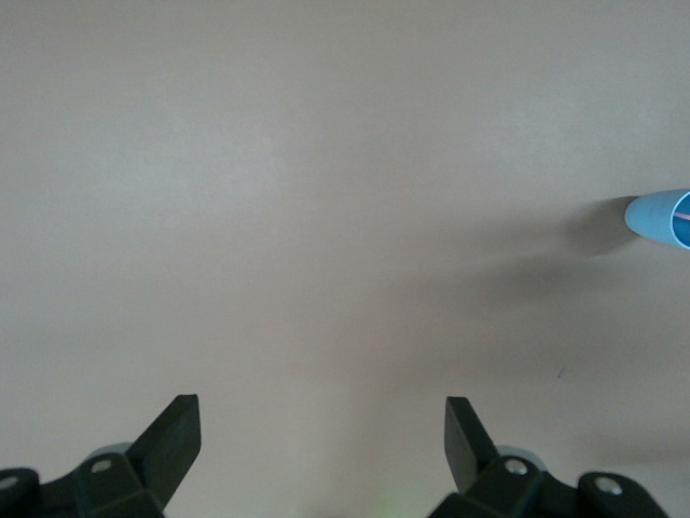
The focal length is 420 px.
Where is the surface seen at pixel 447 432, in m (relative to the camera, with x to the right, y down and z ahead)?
(0.036, 0.060, 0.149)

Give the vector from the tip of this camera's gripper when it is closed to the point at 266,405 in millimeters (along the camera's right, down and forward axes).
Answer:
(-118, 160, 490)

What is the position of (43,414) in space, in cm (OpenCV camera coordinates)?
(-48.0, 23.8, 65.2)

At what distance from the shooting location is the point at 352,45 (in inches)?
22.24

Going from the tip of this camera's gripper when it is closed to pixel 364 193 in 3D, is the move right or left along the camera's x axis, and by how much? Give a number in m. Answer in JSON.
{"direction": "right", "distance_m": 0.034}

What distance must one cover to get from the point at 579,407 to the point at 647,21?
56.7 centimetres

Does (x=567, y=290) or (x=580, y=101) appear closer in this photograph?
(x=580, y=101)

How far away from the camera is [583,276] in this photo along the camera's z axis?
0.624 m

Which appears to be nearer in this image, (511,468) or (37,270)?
(511,468)

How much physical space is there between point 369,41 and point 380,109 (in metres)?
0.090

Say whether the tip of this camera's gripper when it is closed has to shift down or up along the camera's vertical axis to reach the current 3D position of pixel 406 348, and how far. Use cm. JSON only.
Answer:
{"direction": "down", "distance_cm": 6.7}

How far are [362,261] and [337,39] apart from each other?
0.308 meters

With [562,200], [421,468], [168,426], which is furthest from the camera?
[421,468]

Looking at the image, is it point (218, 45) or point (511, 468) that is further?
point (218, 45)

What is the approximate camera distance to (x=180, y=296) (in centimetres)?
62.2

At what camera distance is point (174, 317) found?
0.628m

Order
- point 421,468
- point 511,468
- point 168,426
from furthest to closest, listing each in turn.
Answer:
1. point 421,468
2. point 168,426
3. point 511,468

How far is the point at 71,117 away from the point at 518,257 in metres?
0.667

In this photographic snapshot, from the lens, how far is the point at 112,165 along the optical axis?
588 millimetres

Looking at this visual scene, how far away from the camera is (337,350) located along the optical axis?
640mm

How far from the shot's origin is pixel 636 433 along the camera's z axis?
0.670 m

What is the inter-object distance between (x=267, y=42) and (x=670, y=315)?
2.349ft

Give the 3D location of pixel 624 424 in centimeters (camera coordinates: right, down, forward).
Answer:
(44.6, 25.9, 66.7)

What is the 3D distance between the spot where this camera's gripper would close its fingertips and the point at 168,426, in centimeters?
5.9

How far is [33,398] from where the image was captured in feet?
2.124

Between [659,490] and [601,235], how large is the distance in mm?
446

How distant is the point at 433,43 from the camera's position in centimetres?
56.5
